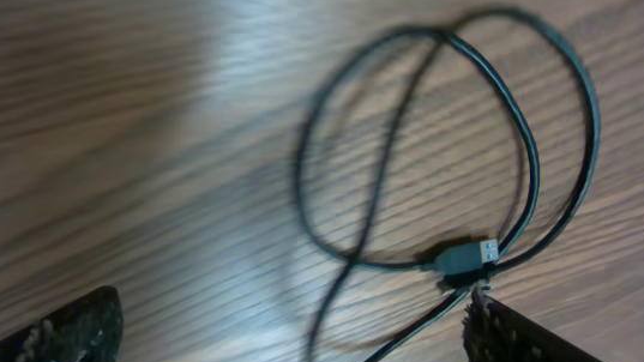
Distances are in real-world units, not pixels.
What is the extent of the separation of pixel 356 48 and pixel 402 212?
8.6 cm

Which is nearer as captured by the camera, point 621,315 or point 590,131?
point 590,131

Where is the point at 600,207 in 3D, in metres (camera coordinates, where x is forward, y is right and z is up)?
(0.250, 0.172, -0.017)

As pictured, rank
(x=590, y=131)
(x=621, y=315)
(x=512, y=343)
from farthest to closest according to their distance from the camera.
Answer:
(x=621, y=315), (x=590, y=131), (x=512, y=343)

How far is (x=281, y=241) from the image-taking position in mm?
187

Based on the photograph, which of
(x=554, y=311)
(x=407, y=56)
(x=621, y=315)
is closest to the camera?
(x=407, y=56)

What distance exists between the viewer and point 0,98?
0.132 metres

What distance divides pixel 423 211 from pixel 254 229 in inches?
3.51

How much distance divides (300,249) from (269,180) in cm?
4.0

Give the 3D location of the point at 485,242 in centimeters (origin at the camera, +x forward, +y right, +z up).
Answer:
(22.7, 9.2, -3.5)

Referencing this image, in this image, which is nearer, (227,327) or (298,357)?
(227,327)

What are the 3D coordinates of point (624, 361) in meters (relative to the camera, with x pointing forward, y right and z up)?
(0.318, 0.234, -0.140)

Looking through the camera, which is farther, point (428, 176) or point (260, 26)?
point (428, 176)

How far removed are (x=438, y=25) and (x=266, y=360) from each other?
0.188 meters

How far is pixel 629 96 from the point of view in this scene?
22.7cm

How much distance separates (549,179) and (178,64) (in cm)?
20.8

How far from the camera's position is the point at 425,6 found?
6.76 inches

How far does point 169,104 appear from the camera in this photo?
0.496 ft

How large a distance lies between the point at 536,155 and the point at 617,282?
5.43 inches

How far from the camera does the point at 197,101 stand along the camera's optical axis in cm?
15.4

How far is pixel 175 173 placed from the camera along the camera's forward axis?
0.161 m

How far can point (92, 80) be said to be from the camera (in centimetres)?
14.0

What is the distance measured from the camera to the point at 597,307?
28.4 centimetres
